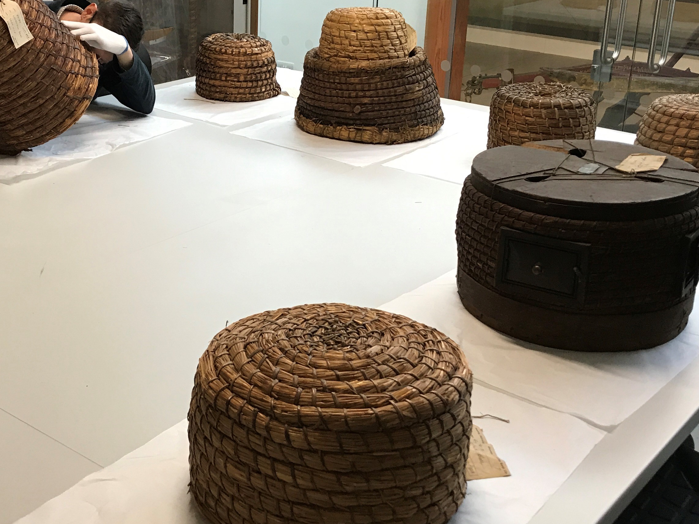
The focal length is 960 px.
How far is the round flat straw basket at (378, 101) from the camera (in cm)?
223.4
